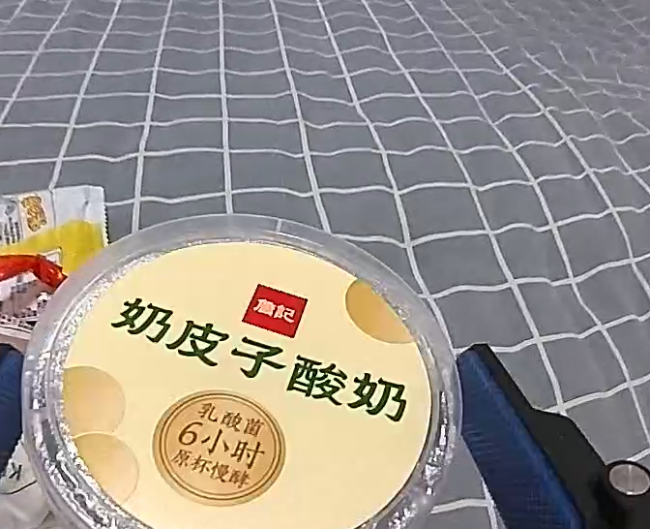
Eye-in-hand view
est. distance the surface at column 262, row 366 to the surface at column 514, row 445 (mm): 50
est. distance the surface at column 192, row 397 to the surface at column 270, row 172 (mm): 239
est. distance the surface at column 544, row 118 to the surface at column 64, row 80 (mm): 359
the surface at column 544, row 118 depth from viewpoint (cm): 42.5
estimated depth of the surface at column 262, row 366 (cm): 11.5
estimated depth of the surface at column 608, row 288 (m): 0.315
